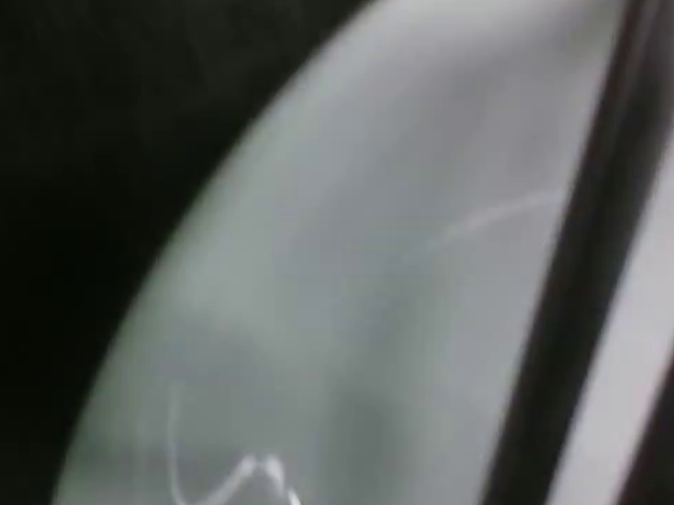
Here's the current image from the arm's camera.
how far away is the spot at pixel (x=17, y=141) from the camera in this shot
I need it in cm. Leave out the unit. 15.9
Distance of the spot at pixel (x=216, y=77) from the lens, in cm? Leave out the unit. 16.1
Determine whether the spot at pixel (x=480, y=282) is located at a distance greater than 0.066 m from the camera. Yes
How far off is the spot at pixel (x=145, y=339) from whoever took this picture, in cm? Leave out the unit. 13.9
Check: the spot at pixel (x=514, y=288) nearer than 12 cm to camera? No
